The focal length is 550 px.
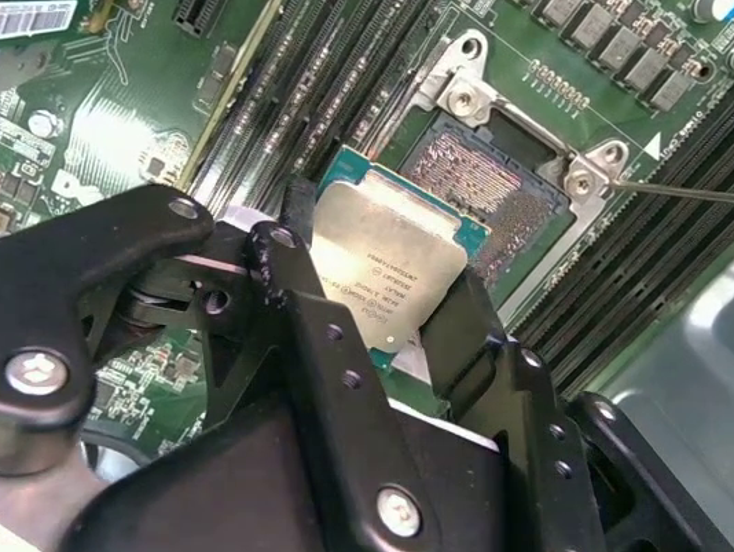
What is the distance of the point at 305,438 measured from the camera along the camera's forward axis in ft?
0.232

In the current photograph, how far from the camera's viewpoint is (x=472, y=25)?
152 mm

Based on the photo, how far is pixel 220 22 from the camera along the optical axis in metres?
0.147

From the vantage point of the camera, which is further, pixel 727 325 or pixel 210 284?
pixel 727 325

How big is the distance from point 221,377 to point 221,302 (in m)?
0.015

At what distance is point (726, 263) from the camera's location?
0.633 feet

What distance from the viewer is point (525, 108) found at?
6.44 inches

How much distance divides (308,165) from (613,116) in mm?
93

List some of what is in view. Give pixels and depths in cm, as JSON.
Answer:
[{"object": "cpu", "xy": [393, 260], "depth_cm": 14.2}, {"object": "open socket", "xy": [490, 183], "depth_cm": 17.0}]

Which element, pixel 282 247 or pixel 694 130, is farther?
pixel 694 130

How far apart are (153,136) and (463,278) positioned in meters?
0.100

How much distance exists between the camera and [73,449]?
0.061m

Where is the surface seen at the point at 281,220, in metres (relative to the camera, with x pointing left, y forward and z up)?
(0.020, 0.125, 0.013)

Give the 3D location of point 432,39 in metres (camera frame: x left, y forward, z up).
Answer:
(-0.018, 0.153, 0.066)

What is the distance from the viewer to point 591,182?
0.169 m

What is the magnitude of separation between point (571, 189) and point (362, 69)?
7.3 centimetres

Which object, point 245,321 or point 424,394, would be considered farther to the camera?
point 424,394

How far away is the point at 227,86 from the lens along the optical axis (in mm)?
154
